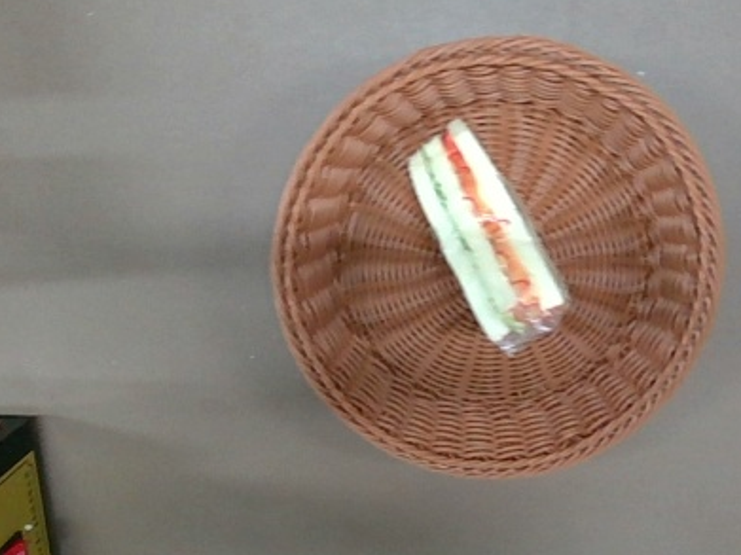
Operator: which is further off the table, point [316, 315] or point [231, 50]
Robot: point [316, 315]
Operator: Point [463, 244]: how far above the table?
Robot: 3.6 in
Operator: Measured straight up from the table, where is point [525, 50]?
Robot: 2.3 in
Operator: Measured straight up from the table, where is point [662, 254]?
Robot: 1.1 in
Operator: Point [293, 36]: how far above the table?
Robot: 0.0 in
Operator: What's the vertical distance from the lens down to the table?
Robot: 20.7 in
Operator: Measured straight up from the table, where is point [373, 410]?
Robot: 1.6 in
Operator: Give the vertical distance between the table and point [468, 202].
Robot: 3.0 in
